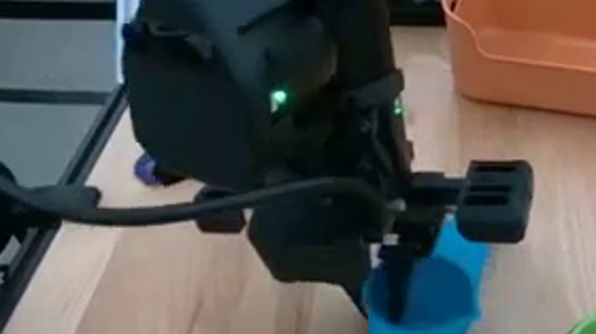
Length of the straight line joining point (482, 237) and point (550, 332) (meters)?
0.107 meters
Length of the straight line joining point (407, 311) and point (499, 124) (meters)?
0.230 meters
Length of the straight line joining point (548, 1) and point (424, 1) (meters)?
0.116 meters
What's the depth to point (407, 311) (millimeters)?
371 millimeters
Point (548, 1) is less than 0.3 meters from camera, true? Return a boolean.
false
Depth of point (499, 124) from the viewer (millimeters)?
543 millimeters
